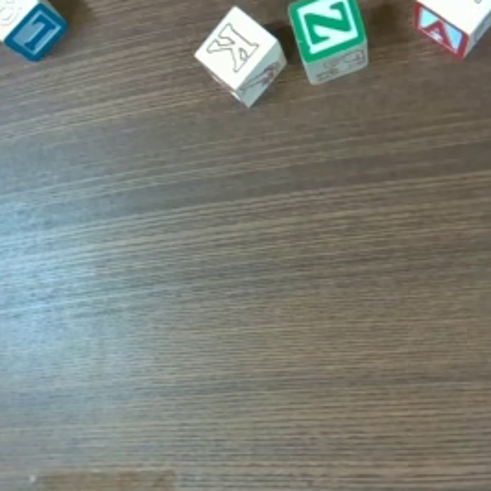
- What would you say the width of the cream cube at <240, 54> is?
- 3.9 centimeters
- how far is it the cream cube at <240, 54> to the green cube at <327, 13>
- 4.3 centimeters
